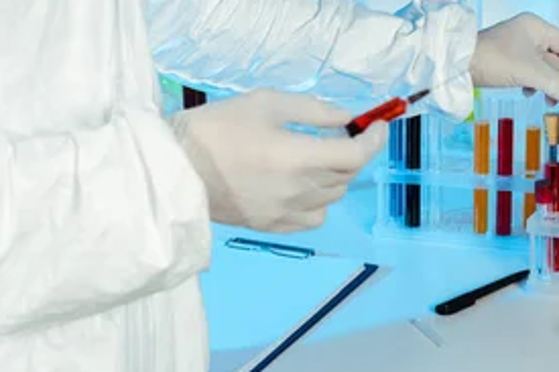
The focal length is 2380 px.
For the latex glove at (x=273, y=159), is its width over 0.09 metres?
(A) No
(B) Yes
-> B
What depth would a depth sensor at the camera report for the latex glove at (x=273, y=159)?
(A) 6.74 metres
(B) 4.44 metres
(C) 2.92 metres
(D) 1.92 metres
-> D
